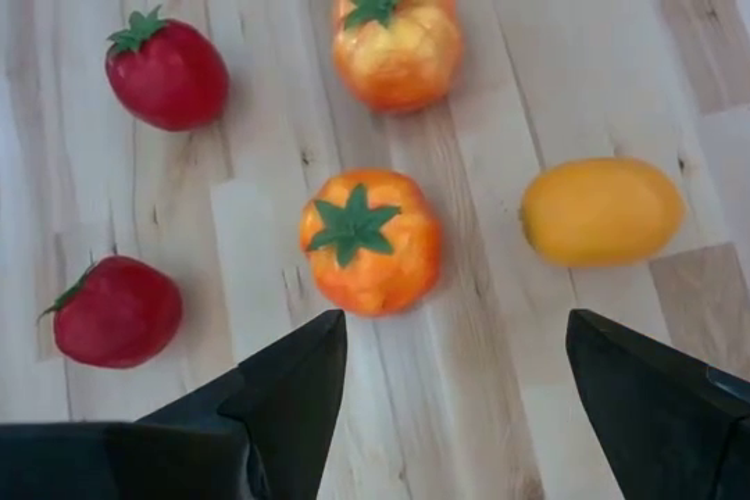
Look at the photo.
After rotating the image 360 degrees, is the yellow-orange lemon on the right or left of the orange tomato located at (371,240)?
Right.
Pushing the yellow-orange lemon from its right side in the image, would it travel toward the middle or the edge of the photo?
The middle.
